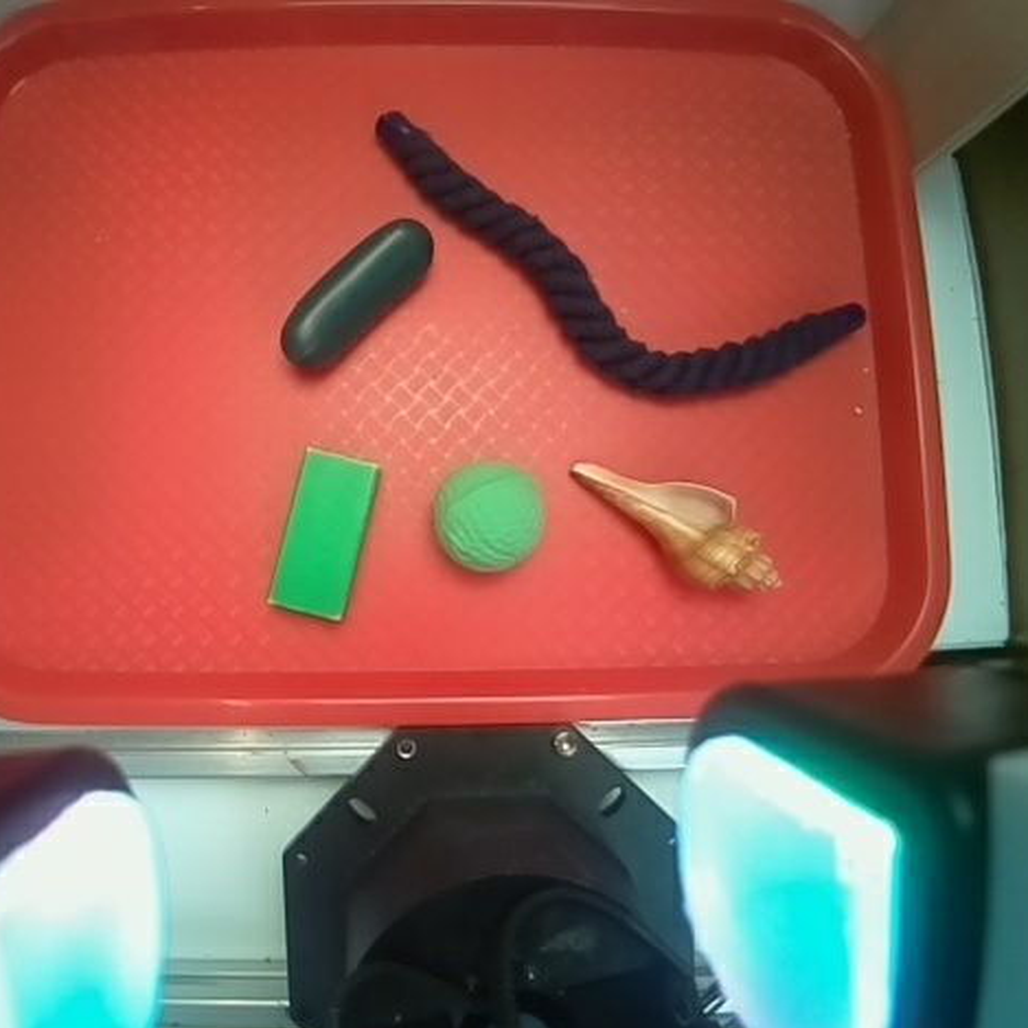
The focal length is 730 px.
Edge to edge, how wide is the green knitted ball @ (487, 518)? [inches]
1.5

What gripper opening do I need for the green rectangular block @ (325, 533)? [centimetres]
2.9

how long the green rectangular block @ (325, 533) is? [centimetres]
6.2

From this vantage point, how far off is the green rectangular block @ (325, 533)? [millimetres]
277

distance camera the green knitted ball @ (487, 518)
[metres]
0.254

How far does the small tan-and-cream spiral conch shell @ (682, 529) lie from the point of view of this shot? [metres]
0.271

